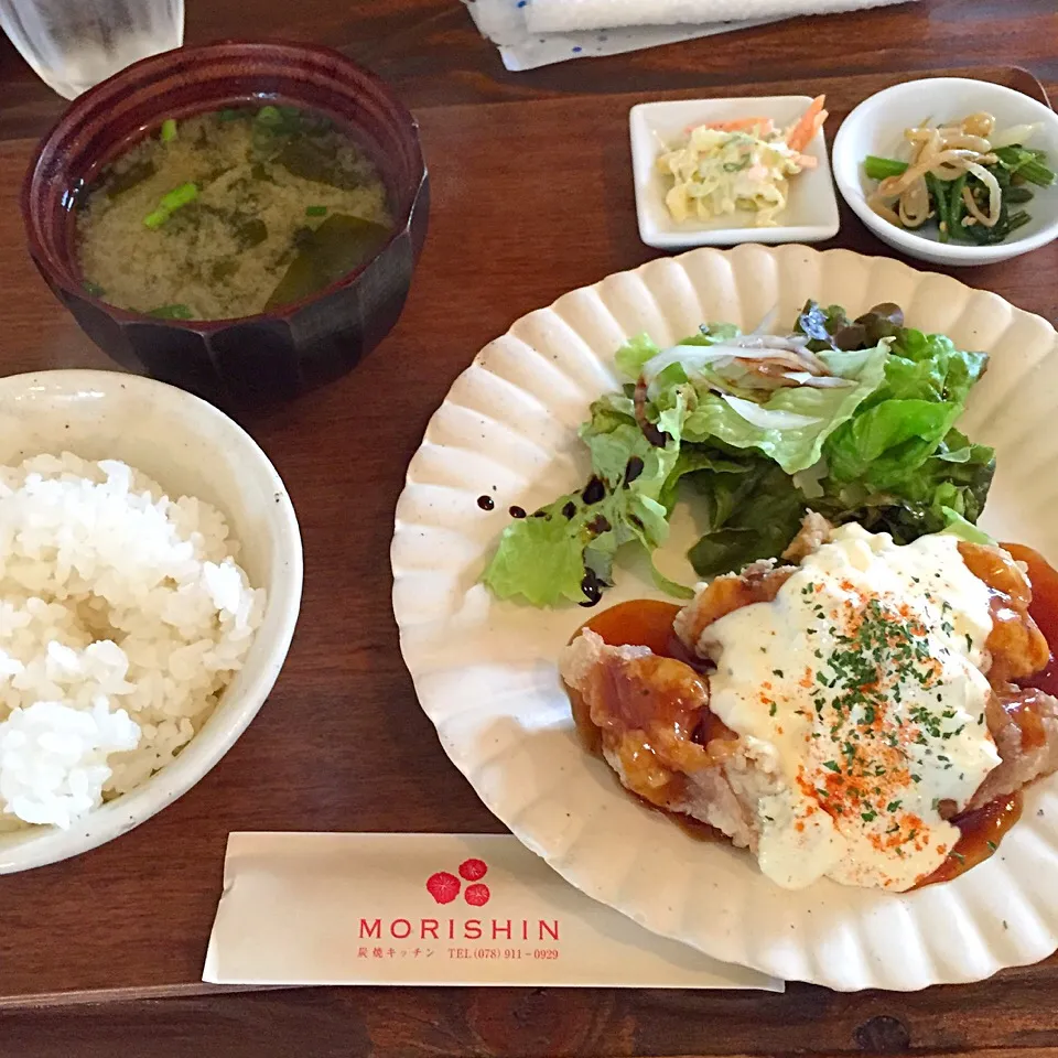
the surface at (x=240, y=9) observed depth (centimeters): 63.8
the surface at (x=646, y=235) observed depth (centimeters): 54.5
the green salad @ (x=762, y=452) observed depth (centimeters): 50.2
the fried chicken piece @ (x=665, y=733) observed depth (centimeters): 43.8
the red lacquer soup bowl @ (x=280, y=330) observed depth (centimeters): 45.7
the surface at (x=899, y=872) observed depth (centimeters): 43.0
